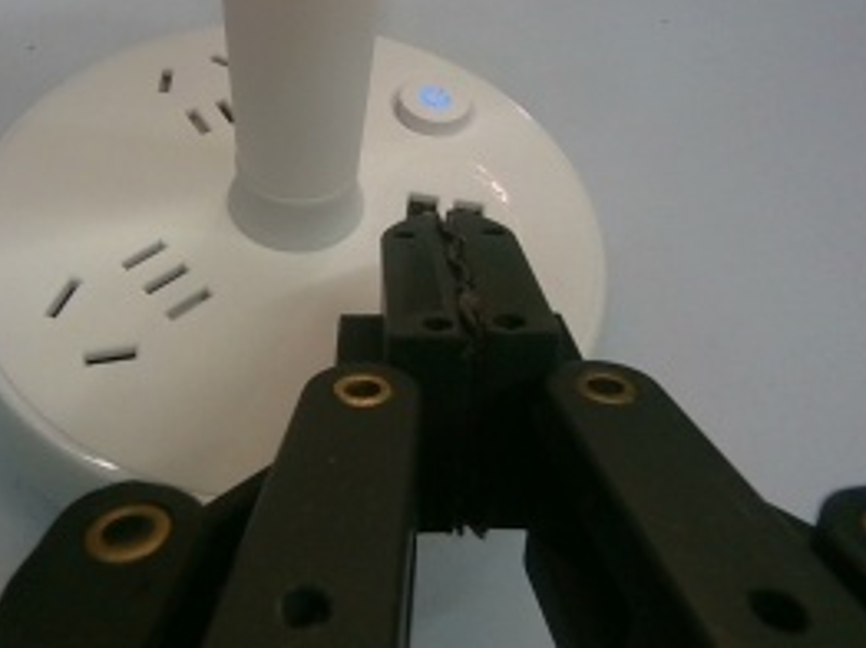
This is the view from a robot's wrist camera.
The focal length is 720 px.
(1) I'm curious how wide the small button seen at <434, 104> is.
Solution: Approximately 1.6 centimeters.
